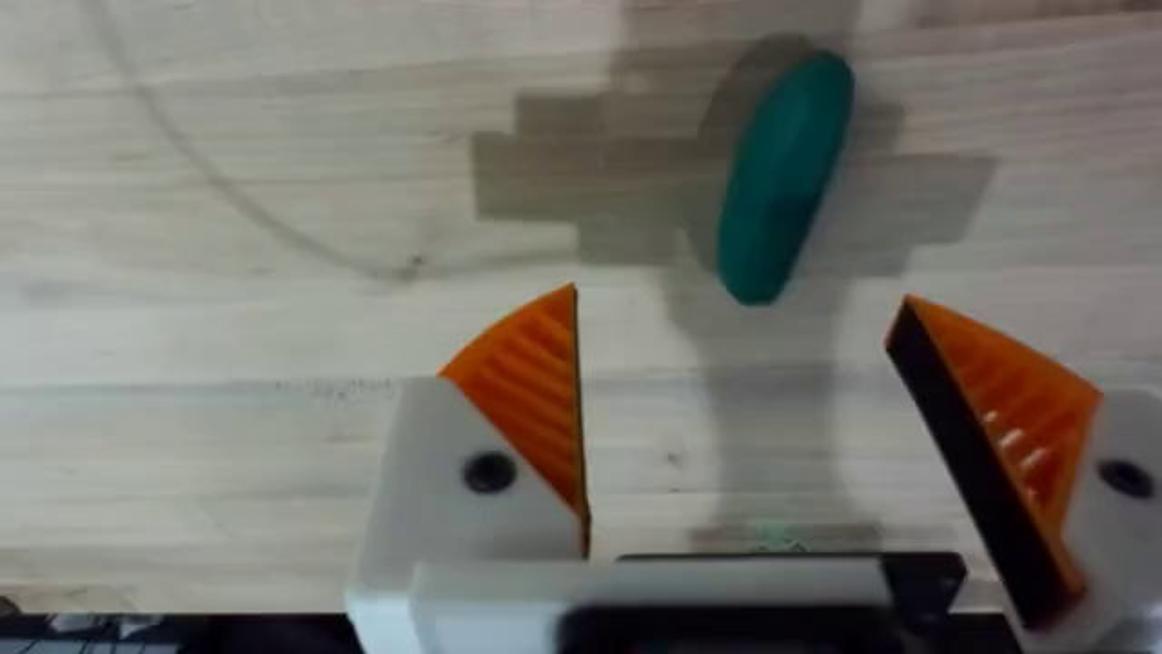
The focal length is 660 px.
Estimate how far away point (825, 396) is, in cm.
27.8
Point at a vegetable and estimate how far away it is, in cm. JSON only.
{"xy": [783, 173], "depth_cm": 20.3}
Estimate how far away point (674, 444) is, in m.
0.294
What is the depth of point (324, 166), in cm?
23.8
